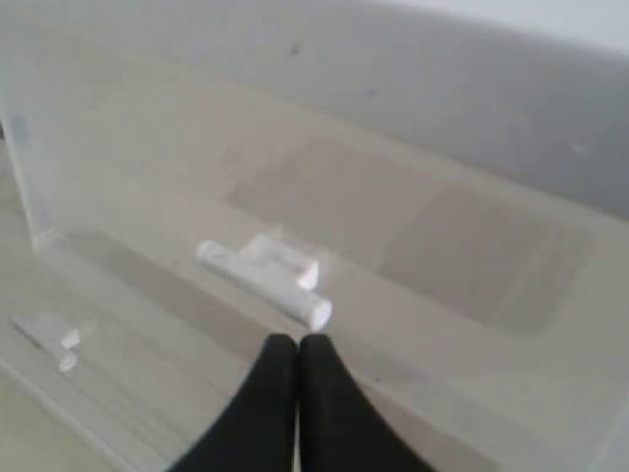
Prompt: Depth reading at the point at column 4, row 365? Tell me briefly.
Response: About 310 millimeters.

Prompt: Could you figure out which of the point at column 215, row 448 and the point at column 152, row 443 is farther away? Tell me briefly.
Response: Farther: the point at column 152, row 443

Prompt: Find the distance between the point at column 246, row 468 and the point at column 215, row 448. Tell me briefly.
Response: It comes to 7 millimeters.

Prompt: Depth of the point at column 246, row 468 from the viewer? Tell me briefly.
Response: Close to 72 millimeters.

Prompt: What's the range from the camera to the point at column 31, row 407? Tell me briefly.
Response: The point at column 31, row 407 sits about 292 millimeters away.

Prompt: Could you tell me how far apart the point at column 328, row 459 and the point at column 31, row 407 really are? Tell me briefly.
Response: That's roughly 262 millimeters.

Prompt: Distance between the point at column 152, row 443 and the point at column 21, row 395 please
Tell me briefly.
Response: Best guess: 71 millimeters.

Prompt: How much further from the lens than the point at column 328, row 459 is the point at column 21, row 395? Tell me briefly.
Response: It's 221 millimeters farther away.

